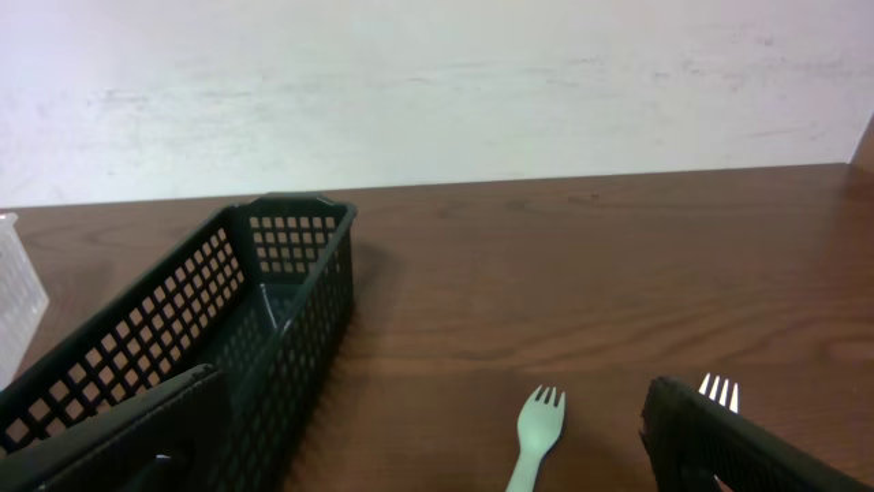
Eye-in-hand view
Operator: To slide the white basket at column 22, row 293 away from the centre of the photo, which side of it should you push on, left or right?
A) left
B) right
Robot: B
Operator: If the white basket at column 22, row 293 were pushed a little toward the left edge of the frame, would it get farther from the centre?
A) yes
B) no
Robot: A
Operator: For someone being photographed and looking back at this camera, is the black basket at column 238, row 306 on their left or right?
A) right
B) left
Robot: A
